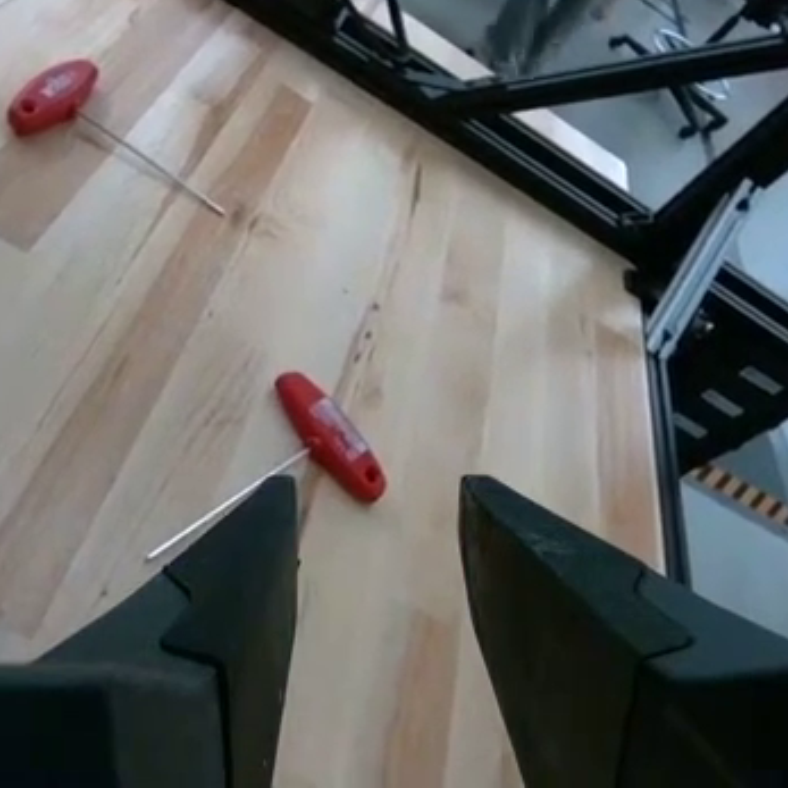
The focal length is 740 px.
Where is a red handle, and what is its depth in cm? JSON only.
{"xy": [344, 455], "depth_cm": 36.2}
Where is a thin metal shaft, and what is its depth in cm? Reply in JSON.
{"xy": [298, 457], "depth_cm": 36.4}
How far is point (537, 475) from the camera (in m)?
0.442
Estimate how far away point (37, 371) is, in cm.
32.4
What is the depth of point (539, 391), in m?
0.488
